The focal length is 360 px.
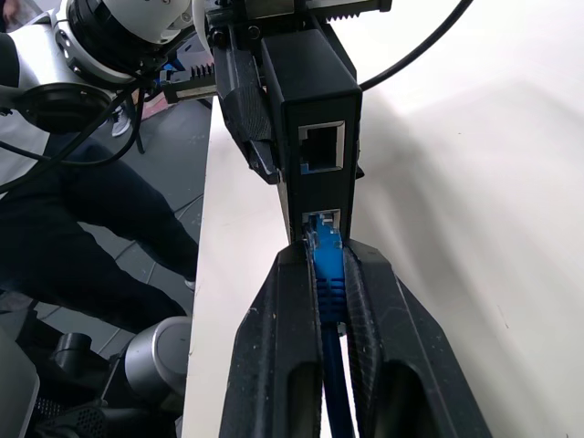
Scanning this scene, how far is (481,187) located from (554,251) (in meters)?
0.051

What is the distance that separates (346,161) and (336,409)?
0.190 ft

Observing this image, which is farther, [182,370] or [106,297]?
[106,297]

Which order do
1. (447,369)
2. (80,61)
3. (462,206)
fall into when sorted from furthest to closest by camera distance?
(80,61)
(462,206)
(447,369)

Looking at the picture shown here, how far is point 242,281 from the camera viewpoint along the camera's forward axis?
0.234 meters

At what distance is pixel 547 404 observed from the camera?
0.441 ft

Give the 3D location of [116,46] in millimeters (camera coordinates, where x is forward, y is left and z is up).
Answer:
(237, 114, 114)

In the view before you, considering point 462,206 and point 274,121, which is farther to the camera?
point 462,206

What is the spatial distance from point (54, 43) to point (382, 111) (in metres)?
0.240

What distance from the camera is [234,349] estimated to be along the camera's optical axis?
0.065m

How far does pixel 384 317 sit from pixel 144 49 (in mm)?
252

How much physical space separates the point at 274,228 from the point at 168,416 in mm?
247

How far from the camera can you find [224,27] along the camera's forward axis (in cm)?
12.2

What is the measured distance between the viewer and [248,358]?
62 millimetres

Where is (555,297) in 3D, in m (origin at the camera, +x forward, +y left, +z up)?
(0.155, -0.116, -0.034)

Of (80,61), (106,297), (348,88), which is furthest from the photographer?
(106,297)

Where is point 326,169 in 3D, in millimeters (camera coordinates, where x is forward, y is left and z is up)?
(95, -10, 13)

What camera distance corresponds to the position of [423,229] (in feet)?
0.659

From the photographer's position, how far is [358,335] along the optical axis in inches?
2.63

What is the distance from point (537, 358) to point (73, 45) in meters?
0.308

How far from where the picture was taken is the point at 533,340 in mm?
148

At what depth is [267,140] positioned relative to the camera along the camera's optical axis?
103 mm

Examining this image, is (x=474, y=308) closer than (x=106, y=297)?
Yes
